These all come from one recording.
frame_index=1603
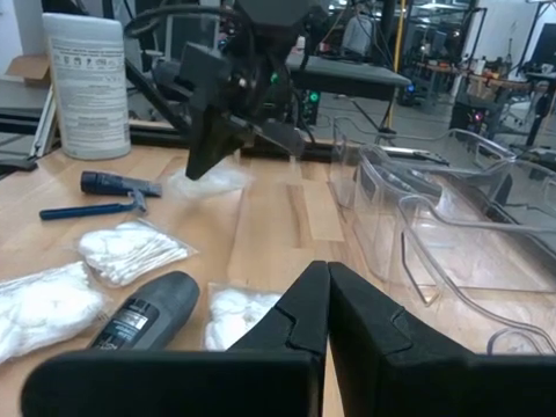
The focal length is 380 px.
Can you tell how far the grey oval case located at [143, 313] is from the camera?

10.5 in

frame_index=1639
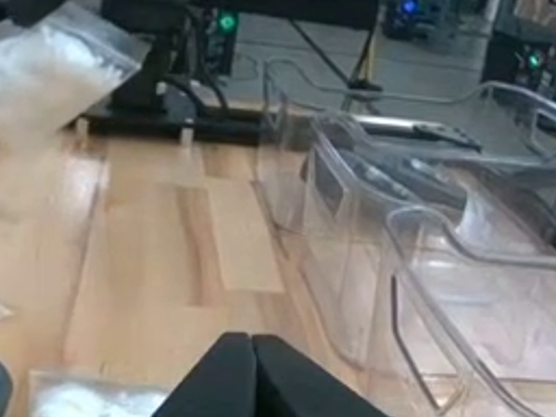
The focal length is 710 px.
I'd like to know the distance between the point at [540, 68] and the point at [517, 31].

12.4 in

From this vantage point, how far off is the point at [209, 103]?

31.0 in

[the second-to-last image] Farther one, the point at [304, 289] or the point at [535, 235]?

the point at [535, 235]

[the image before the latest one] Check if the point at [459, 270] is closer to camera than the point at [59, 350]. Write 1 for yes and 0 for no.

0

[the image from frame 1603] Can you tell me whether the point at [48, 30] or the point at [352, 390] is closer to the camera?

the point at [352, 390]

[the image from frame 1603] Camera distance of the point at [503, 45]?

189.0 in

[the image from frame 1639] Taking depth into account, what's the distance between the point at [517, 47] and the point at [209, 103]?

196.9 in

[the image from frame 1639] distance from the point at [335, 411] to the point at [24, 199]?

19.9 in

